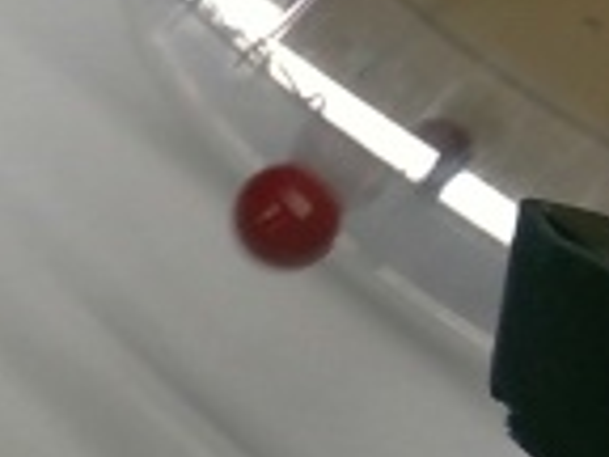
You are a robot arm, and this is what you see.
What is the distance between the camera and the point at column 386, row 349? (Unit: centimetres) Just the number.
27.6
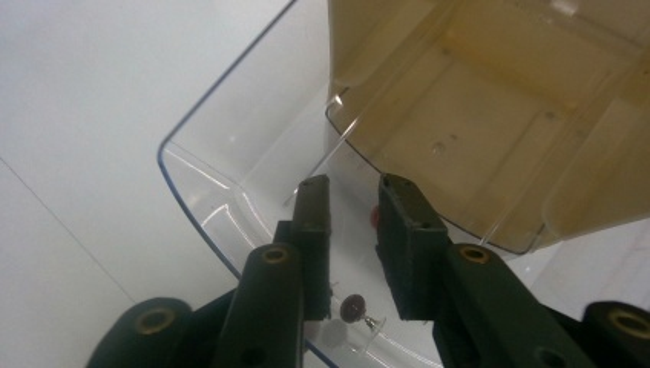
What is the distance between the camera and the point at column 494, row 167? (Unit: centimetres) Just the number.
23.9
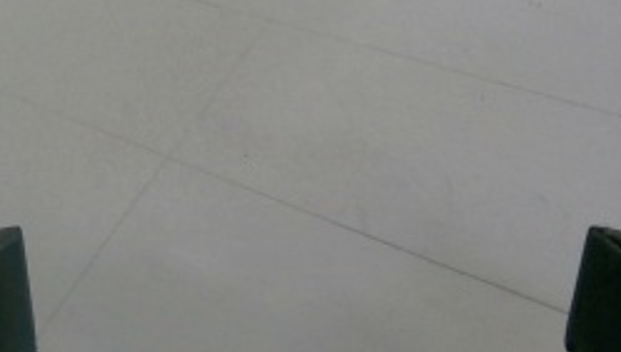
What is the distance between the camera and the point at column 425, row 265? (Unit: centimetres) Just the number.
19.7
